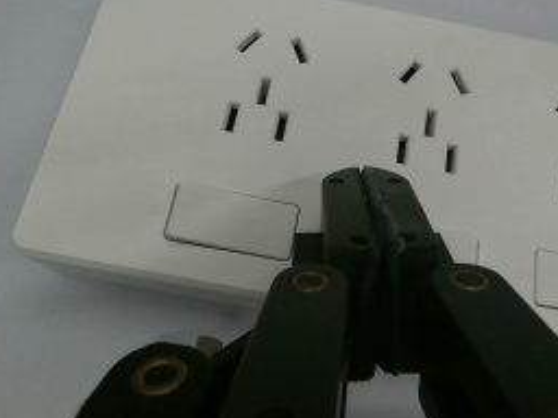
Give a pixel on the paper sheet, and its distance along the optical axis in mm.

There isn't a paper sheet in this view.

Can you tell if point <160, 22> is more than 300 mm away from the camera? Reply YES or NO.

NO

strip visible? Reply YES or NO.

YES

